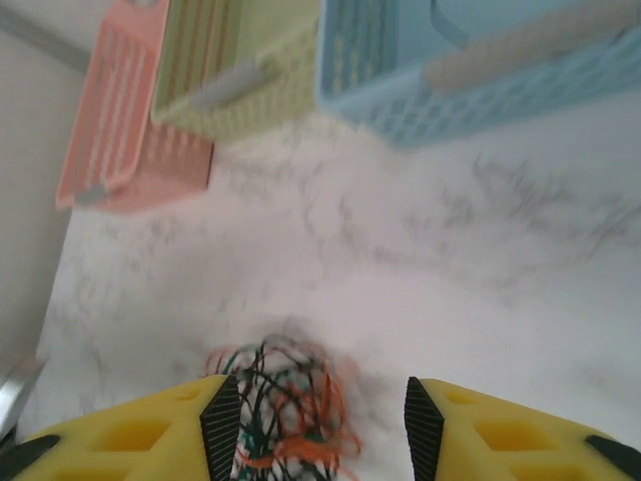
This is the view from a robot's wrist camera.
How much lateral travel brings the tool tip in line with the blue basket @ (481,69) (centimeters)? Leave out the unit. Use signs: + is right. 6.9
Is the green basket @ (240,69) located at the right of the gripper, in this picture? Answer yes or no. No
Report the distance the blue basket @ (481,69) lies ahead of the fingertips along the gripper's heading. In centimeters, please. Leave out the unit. 12.0
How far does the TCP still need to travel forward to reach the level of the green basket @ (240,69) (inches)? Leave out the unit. 9.4
